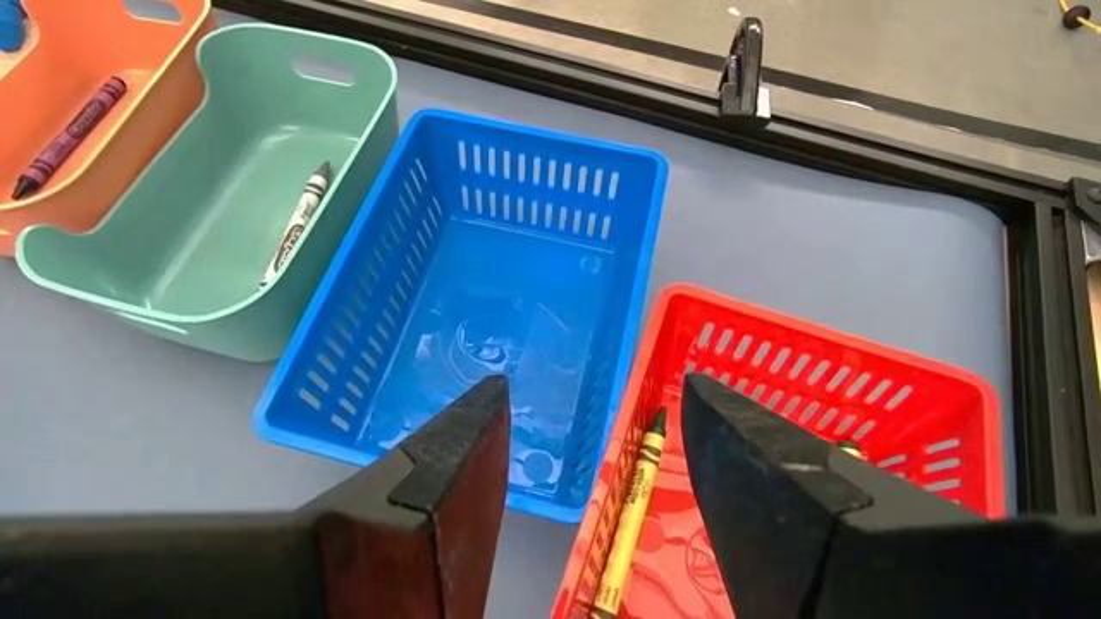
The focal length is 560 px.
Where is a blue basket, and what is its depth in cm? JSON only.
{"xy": [473, 301], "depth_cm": 26.0}
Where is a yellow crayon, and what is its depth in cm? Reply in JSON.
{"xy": [635, 502], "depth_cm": 20.8}
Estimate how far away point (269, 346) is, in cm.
22.4
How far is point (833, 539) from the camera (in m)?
0.06
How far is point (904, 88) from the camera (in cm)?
163.2
